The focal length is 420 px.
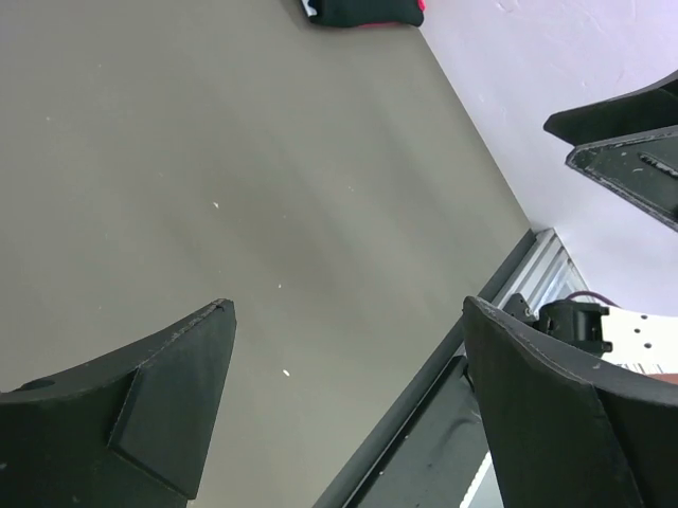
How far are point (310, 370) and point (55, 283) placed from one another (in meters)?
0.247

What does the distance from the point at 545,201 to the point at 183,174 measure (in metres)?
0.655

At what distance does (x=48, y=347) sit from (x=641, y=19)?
79.8 centimetres

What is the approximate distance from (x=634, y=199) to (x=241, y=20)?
0.467 meters

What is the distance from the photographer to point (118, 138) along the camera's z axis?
1.255 ft

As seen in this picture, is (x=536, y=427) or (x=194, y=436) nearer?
(x=536, y=427)

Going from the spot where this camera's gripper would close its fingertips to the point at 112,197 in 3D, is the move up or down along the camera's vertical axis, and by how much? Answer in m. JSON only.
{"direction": "up", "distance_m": 0.071}

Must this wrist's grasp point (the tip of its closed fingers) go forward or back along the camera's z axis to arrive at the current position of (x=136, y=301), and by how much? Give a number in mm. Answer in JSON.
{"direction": "forward", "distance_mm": 209}

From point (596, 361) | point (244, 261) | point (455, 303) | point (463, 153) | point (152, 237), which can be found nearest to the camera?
point (596, 361)

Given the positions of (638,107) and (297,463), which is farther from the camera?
(297,463)

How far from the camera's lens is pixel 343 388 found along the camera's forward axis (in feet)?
1.503

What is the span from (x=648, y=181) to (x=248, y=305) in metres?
0.340

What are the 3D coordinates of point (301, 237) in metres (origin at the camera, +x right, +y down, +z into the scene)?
(-0.049, -0.020, 0.474)

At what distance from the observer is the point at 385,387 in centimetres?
49.1

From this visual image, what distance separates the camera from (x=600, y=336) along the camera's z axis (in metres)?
0.500

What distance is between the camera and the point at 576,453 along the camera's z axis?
0.074 m

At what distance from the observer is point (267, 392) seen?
0.406 metres

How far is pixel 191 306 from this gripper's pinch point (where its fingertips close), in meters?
0.277

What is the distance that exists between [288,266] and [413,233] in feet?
0.686

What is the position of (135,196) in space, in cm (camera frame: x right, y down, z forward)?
(-19.3, -5.4, 37.9)

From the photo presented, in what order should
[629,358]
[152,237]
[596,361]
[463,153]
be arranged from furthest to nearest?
[463,153]
[629,358]
[152,237]
[596,361]

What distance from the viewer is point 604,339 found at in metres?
0.497

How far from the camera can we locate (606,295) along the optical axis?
2.623ft

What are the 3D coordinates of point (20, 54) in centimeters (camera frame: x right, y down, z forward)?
(-27.9, -17.2, 35.3)

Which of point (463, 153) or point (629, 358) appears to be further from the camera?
point (463, 153)

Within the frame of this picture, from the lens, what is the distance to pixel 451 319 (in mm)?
588

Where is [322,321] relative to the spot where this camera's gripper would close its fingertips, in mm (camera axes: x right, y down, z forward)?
(-25, 55, 314)
